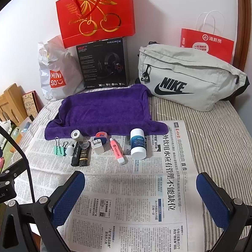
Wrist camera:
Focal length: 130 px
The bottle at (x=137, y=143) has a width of 3.6 centimetres.
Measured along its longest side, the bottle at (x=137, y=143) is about 8.1 centimetres.
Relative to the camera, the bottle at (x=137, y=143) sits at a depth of 30.4 centimetres.
